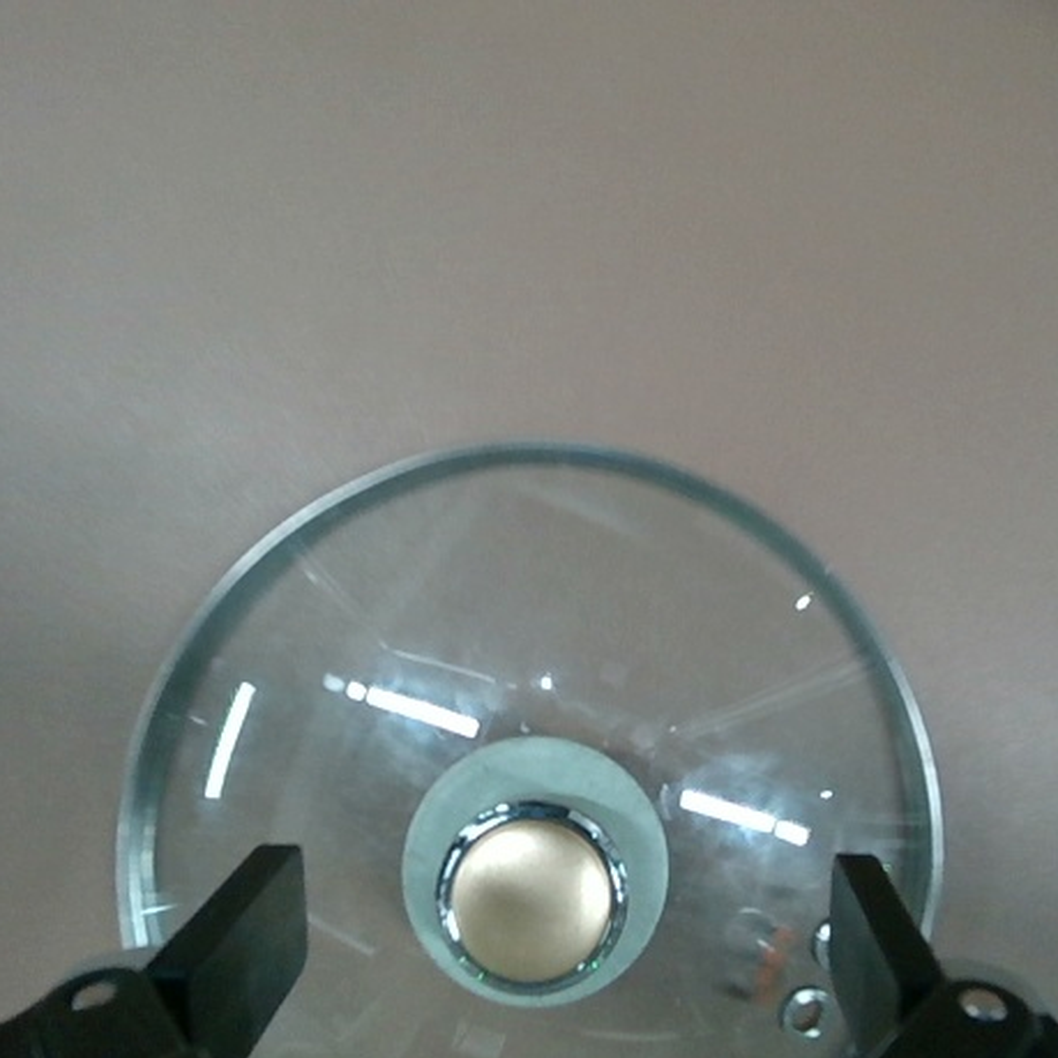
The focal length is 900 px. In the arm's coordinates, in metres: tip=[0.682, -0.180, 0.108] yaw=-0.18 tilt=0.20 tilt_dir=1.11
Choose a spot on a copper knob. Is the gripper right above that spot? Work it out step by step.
Copper knob: pixel (533, 897)
Spot straight below the gripper: (570, 851)
Gap right in the picture ≈ -0.008 m
Gap up in the picture ≈ -0.010 m
Picture right, in the arm's axes = (cos(yaw), sin(yaw)) = (cos(-0.18), sin(-0.18)) = (0.984, -0.179)
Picture up, in the arm's axes = (-sin(yaw), cos(yaw)) = (0.179, 0.984)
Move = gap right * picture right + gap up * picture up = -0.008 * (0.984, -0.179) + (-0.010) * (0.179, 0.984) = (-0.010, -0.008) m
New position = tip + move = (0.682, -0.180) + (-0.010, -0.008) = (0.672, -0.188) m
Length of the move = sqrt((-0.010)^2 + (-0.008)^2) = 0.013 m
Lined up (within 0.02 m)? 0.013 < 0.02, so yes
